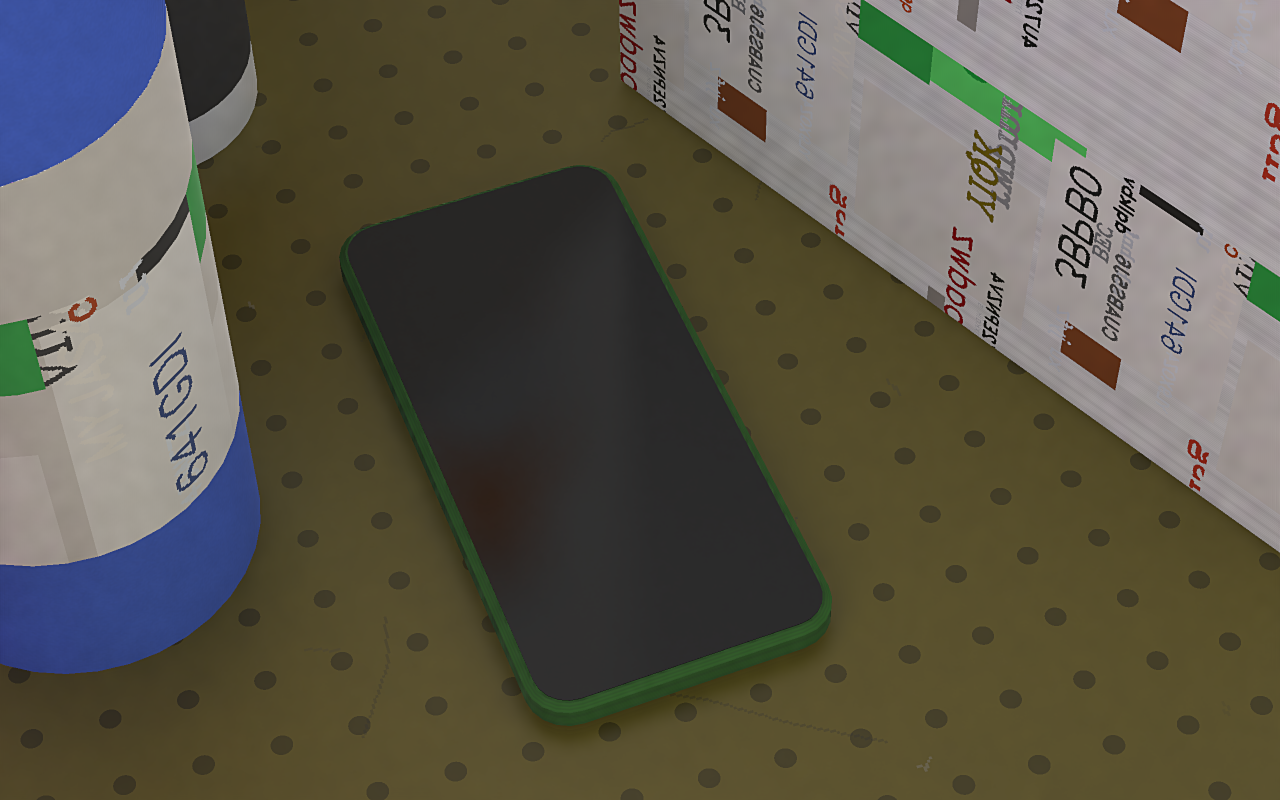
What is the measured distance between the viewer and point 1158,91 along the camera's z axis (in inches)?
22.43

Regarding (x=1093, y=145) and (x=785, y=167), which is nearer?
(x=1093, y=145)

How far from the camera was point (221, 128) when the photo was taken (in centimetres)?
70.1

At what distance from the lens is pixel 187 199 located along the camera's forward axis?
54.6 cm

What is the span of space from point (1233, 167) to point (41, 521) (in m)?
0.241

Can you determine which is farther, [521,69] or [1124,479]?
[521,69]

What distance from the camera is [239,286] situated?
68.0cm

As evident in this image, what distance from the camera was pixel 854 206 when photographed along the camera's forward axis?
0.674 meters

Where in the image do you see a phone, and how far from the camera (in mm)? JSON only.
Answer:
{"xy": [582, 446], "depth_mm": 641}

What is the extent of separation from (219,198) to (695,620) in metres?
0.168

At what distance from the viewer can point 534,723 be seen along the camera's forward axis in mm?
608

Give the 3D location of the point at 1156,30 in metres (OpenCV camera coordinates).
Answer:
(0.098, -0.070, 0.559)

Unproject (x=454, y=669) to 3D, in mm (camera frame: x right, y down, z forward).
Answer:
(-39, 56, 616)

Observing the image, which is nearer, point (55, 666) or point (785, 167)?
point (55, 666)

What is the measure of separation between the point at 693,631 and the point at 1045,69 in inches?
5.35

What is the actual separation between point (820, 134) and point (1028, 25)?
0.089 meters

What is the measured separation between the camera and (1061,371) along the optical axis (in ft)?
2.139

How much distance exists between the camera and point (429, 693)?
2.010 feet
